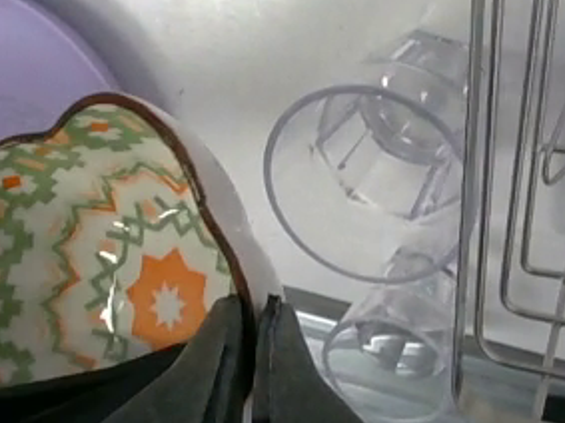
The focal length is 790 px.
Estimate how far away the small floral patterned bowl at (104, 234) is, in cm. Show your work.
True size: about 5.8 cm
Edges: (38, 134), (126, 358)
Size in pixels = sqrt((126 - 38)^2 + (358 - 134)^2) = 241 px
Depth = focal length * true size / size in pixels = 790 * 5.8 / 241 = 19.0 cm
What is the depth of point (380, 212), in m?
0.405
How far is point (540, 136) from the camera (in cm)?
34.8
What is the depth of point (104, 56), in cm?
42.5
